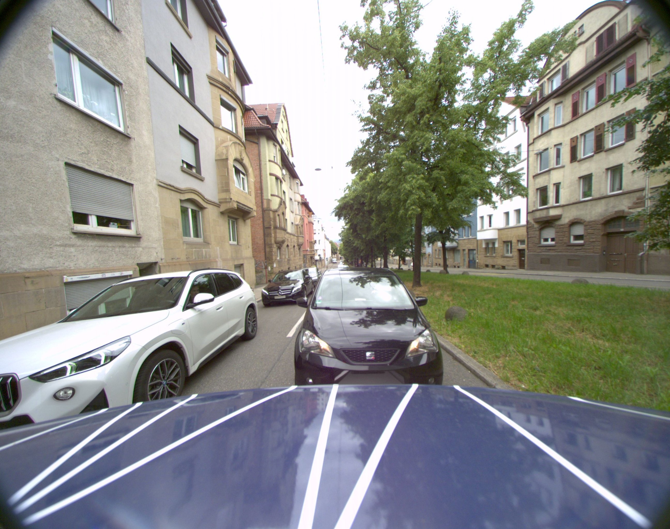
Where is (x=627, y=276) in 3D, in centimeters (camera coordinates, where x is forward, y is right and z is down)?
(1469, 1820, 59)

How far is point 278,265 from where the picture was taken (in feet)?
79.0

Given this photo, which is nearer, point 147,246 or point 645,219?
point 645,219

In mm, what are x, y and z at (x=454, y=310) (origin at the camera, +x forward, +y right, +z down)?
(6629, 3340, 1233)

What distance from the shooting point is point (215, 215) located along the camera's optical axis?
41.0ft

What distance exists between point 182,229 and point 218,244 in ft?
7.34

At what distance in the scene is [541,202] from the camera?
21195mm

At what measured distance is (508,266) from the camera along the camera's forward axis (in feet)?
85.5

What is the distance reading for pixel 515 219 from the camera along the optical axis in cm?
2476

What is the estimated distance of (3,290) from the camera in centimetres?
455

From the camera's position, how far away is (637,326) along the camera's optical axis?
4.05 meters

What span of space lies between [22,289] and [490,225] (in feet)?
112

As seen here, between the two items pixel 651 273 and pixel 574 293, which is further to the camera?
pixel 651 273

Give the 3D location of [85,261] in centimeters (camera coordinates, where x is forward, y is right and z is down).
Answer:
(611, -650, -16)

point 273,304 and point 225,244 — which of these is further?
point 225,244

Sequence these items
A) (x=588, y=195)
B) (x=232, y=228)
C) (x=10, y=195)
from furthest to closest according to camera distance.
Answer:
(x=588, y=195), (x=232, y=228), (x=10, y=195)

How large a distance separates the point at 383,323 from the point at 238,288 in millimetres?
3953

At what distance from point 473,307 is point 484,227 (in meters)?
27.7

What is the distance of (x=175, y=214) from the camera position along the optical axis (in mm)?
9541

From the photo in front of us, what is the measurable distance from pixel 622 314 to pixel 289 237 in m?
27.9

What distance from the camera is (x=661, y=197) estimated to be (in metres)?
4.29

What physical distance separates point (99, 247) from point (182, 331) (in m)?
5.81

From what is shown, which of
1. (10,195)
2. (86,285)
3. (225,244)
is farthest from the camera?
(225,244)
